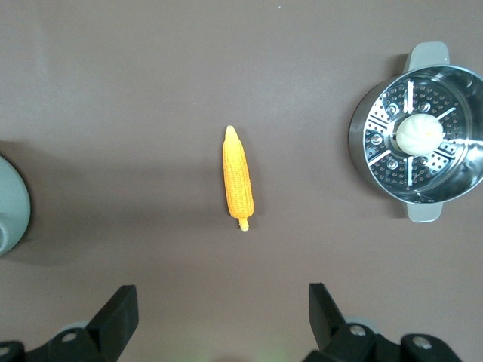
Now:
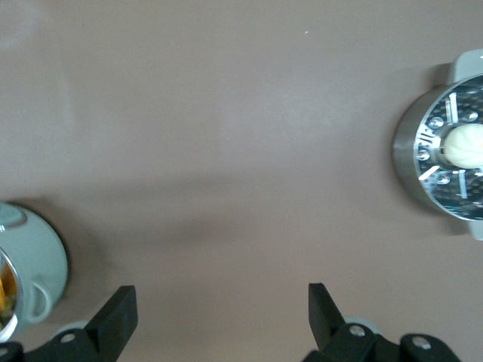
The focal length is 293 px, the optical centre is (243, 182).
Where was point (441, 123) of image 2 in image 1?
[397, 110]
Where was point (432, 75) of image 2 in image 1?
[393, 63]
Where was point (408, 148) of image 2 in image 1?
[359, 131]
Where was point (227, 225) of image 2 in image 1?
[187, 186]
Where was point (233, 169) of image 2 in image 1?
[197, 133]
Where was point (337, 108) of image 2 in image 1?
[301, 86]
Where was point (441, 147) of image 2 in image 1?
[394, 133]
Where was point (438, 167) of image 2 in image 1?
[389, 152]
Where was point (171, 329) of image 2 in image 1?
[127, 280]
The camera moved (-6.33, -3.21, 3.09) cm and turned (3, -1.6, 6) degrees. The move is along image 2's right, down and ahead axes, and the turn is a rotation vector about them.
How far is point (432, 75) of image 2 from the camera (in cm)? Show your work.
Same point in image 1: (393, 63)
Lens distortion: small
With the camera's turn undone = (393, 63) rotated by (-3, 1.6, -6) degrees = (388, 64)
Disparity in x = 388 - 432 = -44 px
Pixels from centre = 388 - 243 = 145 px
Depth = (focal length × move right - pixels from centre × move ahead) / disparity = (293 × (-6.33) - 145 × 3.09) / (-44) = (-1854.69 - 448.05) / (-44) = -2302.74 / (-44) = 52.3 cm
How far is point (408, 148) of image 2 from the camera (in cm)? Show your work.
Same point in image 1: (359, 131)
Lens distortion: small
With the camera's turn undone = (359, 131) rotated by (-3, 1.6, -6) degrees = (362, 134)
Disparity in x = 362 - 408 = -46 px
Pixels from centre = 362 - 243 = 119 px
Depth = (focal length × move right - pixels from centre × move ahead) / disparity = (293 × (-6.33) - 119 × 3.09) / (-46) = (-1854.69 - 367.71) / (-46) = -2222.4 / (-46) = 48.3 cm
